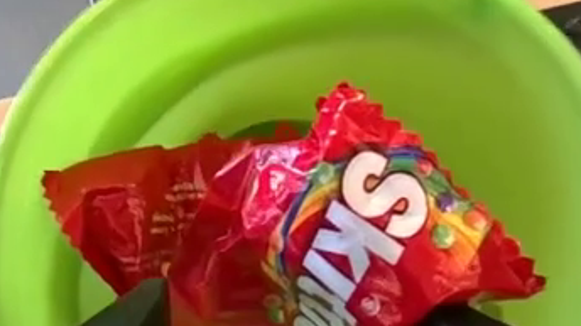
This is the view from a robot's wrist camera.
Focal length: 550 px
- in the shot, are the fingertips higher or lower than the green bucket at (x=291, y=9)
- lower
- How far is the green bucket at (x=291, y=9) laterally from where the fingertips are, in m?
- right: 0.006 m
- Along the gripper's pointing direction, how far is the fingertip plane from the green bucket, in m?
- 0.063 m
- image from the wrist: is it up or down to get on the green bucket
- up
